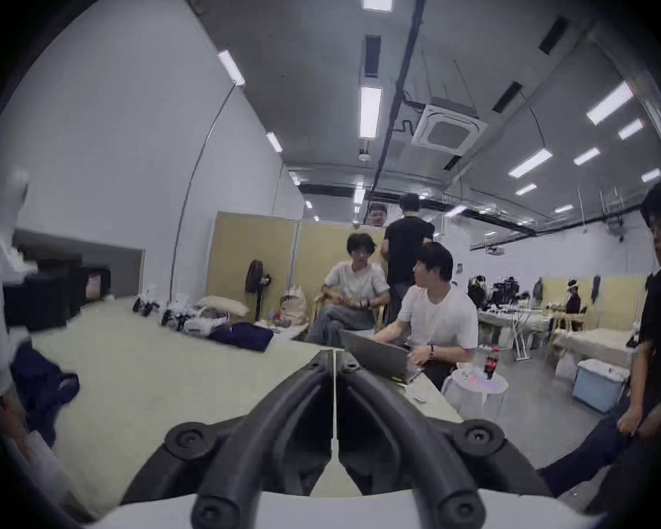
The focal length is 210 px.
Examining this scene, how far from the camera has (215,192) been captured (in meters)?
2.143

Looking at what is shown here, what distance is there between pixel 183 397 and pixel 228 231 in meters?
2.083

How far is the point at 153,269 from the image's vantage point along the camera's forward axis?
1.380 m

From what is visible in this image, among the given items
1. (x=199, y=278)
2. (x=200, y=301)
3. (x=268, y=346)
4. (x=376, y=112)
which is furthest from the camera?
(x=376, y=112)

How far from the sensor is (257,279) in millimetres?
1982

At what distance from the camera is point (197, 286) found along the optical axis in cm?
205.2

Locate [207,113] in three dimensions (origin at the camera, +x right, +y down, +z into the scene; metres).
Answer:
(-1.320, -1.614, 1.579)

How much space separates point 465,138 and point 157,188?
414.8 centimetres

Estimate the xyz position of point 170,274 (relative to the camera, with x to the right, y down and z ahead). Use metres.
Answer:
(-1.534, 0.097, 1.601)

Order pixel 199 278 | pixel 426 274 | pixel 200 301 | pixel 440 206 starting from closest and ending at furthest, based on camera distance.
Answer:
pixel 426 274 < pixel 200 301 < pixel 199 278 < pixel 440 206

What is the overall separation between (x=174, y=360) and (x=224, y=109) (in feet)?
8.590

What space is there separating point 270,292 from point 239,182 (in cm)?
167.9

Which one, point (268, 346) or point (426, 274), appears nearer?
point (268, 346)

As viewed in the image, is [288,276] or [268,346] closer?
[268,346]

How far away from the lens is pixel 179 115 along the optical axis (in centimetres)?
122.8

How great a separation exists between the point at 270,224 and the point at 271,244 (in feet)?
0.768

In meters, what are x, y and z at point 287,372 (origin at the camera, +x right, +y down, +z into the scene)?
(-0.167, 0.416, 0.723)

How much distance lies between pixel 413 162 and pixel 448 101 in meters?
4.754

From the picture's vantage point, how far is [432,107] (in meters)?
2.161

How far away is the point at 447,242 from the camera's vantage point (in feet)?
23.104

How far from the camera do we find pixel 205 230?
2.100 metres

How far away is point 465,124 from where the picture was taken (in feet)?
7.344
